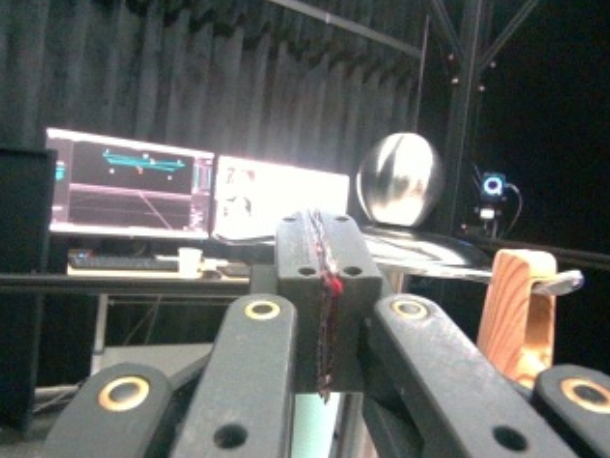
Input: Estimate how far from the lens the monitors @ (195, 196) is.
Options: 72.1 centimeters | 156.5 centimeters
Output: 156.5 centimeters
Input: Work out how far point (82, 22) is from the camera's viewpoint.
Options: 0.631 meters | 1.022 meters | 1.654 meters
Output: 1.654 meters
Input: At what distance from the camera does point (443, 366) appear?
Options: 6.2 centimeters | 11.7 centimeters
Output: 6.2 centimeters
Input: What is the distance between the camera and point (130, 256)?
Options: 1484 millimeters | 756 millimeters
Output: 1484 millimeters
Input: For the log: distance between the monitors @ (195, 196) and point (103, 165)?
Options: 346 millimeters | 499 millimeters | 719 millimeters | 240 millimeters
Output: 346 millimeters
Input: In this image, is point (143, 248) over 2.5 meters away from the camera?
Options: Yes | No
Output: No
